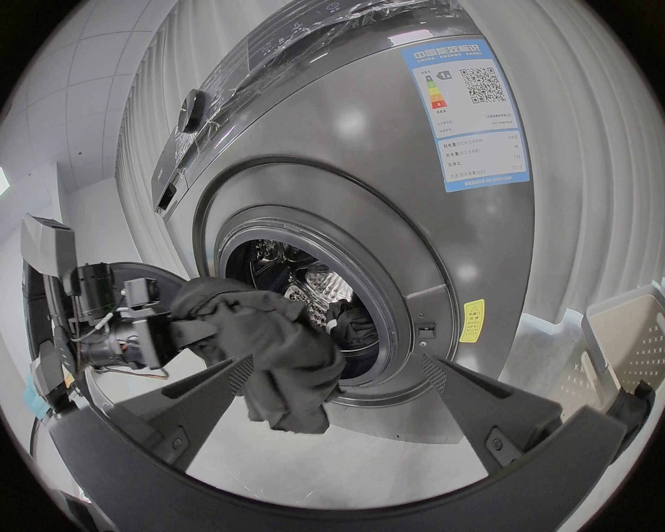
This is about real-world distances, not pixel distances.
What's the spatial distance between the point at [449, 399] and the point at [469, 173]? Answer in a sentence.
It comes to 0.136m.
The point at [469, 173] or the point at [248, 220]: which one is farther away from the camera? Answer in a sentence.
The point at [248, 220] is more distant.
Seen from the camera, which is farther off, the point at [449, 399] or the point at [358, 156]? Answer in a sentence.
The more distant is the point at [358, 156].
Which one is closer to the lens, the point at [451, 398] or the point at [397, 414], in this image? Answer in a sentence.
I'd say the point at [451, 398].
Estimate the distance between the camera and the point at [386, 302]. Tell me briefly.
0.178m from the camera.
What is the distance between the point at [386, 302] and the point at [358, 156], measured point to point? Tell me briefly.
About 0.137m apart.
